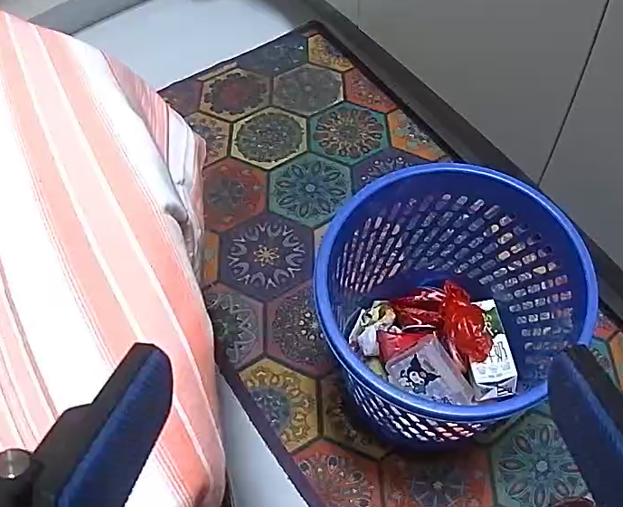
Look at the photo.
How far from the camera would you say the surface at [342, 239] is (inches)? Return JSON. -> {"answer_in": 19.6}
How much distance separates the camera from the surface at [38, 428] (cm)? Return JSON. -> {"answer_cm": 18.7}
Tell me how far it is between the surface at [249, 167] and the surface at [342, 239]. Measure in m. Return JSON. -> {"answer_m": 0.383}
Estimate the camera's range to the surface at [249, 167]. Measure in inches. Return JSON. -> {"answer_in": 33.1}
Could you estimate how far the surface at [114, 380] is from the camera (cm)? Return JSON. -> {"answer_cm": 9.7}
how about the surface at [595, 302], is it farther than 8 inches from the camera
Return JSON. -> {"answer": true}
